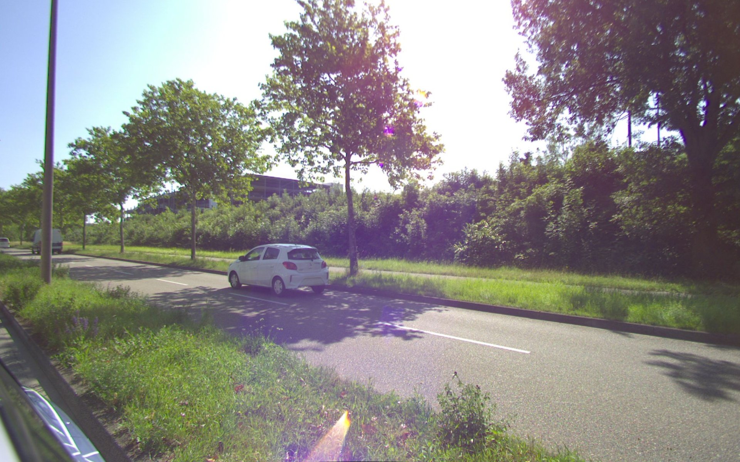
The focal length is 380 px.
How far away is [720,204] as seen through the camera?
16126 mm

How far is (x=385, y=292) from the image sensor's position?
37.0 ft

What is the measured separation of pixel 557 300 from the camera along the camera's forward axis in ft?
28.8

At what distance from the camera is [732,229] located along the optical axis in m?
17.4

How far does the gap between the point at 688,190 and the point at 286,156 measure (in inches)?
641

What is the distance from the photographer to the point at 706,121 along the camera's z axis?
15762 millimetres

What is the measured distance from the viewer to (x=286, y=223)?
1456 inches

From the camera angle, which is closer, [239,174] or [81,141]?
[239,174]

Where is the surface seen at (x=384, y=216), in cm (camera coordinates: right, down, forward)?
(158, -105, 3028)

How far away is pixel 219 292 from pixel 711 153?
64.6 feet

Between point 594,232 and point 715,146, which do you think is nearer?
point 715,146

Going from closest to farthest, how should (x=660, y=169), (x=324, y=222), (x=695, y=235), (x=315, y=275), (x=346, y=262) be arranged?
(x=315, y=275), (x=346, y=262), (x=660, y=169), (x=695, y=235), (x=324, y=222)

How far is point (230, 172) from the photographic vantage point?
2407cm

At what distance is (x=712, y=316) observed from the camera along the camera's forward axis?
22.5 ft

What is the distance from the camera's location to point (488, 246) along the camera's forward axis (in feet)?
70.7

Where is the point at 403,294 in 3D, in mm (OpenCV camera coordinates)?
(1106, 1779, 10849)

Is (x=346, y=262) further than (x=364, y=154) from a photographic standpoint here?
No

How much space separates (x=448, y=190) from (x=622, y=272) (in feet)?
48.2

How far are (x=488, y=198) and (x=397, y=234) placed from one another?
23.0 ft

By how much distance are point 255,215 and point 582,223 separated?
121 ft

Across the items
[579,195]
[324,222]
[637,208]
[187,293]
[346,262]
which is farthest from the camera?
[324,222]

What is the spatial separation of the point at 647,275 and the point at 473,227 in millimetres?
8874

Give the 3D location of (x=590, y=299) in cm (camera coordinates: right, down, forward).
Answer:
(534, 159, 906)
